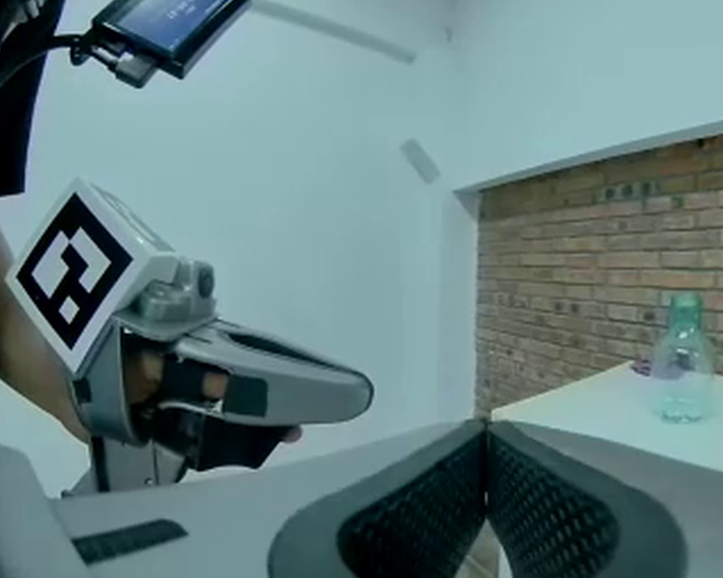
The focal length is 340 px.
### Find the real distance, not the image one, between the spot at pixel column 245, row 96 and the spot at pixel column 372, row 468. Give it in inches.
62.6

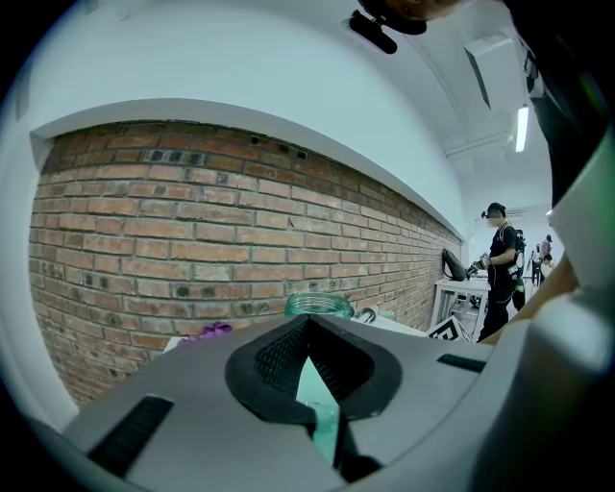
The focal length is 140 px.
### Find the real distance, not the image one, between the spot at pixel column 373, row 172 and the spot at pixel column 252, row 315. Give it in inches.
30.7

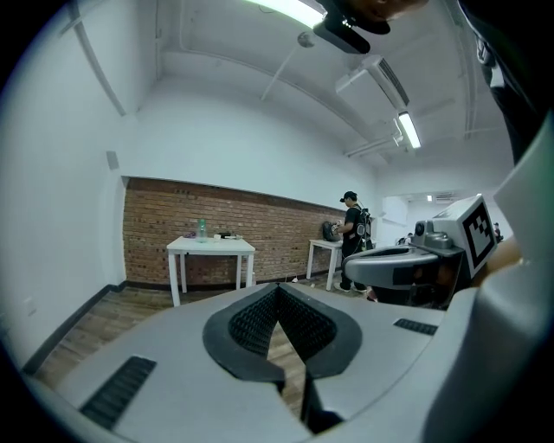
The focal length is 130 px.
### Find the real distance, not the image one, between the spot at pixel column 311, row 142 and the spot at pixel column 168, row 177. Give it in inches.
93.4

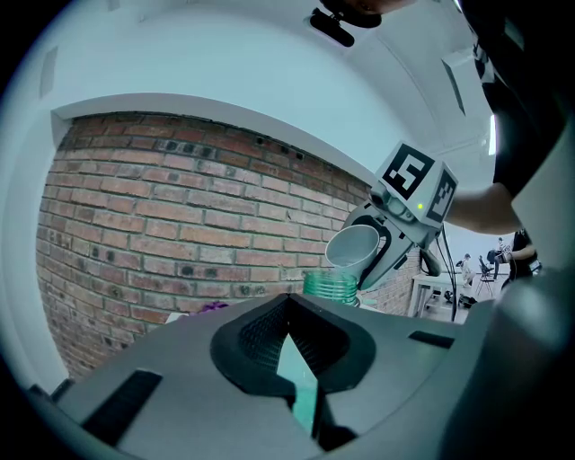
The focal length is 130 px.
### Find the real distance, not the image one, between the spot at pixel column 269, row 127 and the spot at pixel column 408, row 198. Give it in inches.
19.2

